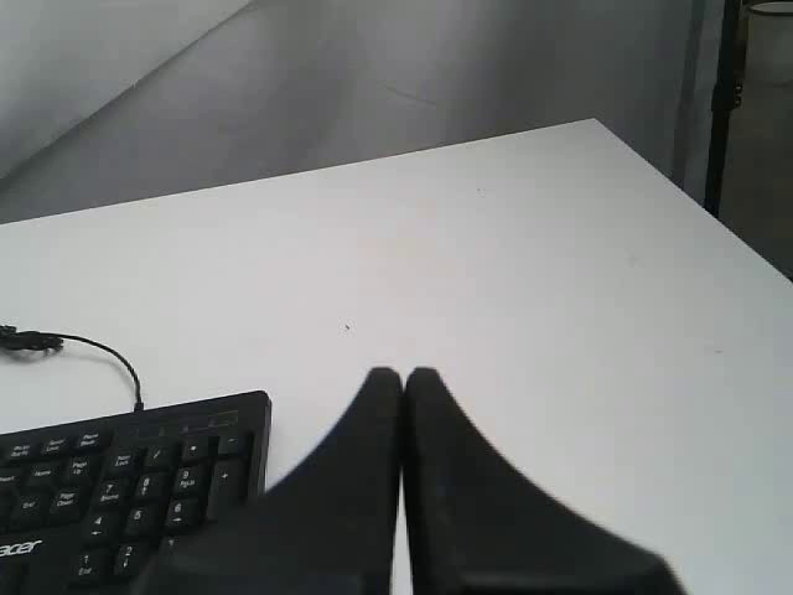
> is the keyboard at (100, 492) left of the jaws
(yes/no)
yes
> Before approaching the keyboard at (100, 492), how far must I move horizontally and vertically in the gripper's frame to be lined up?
14.8 cm to the left; 13.8 cm down
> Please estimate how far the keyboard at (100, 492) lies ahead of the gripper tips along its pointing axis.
15.3 cm
